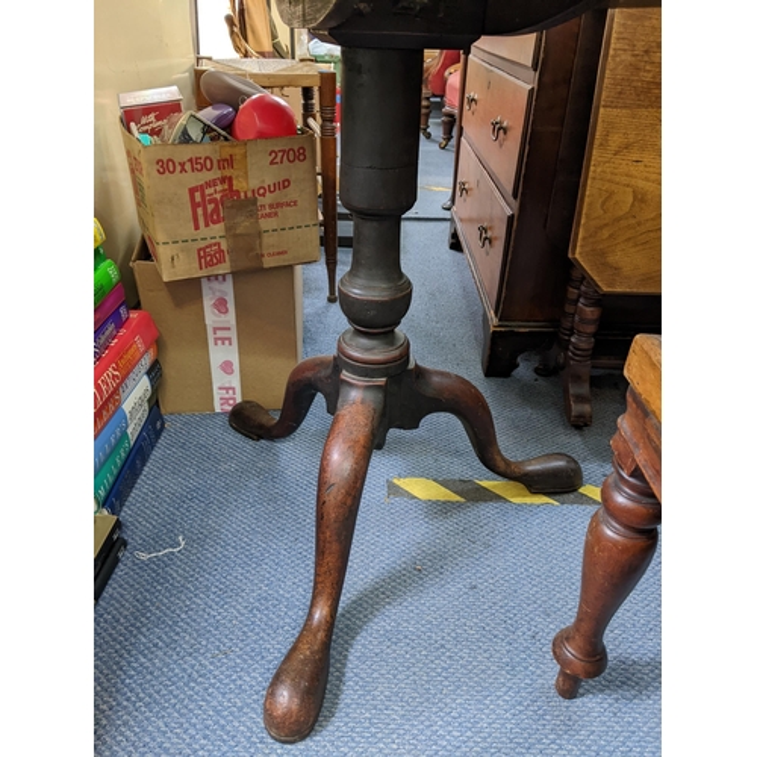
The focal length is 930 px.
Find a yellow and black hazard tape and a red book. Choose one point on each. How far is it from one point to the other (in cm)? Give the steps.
Yellow and black hazard tape: pixel (483, 492), depth ≈ 161.0 cm
Red book: pixel (123, 355), depth ≈ 153.5 cm
Offset across the image ≈ 64.5 cm
Depth offset = 161.0 - 153.5 = 7.5 cm
Straight-line distance = sqrt(offset across the image^2 + depth offset^2) = sqrt(64.5^2 + 7.5^2) = 64.9 cm
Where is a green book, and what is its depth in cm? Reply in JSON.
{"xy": [105, 279], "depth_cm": 151.5}
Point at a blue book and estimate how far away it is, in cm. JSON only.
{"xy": [121, 450], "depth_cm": 153.0}
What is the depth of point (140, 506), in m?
1.538
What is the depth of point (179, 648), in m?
1.319
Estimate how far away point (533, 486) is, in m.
1.586
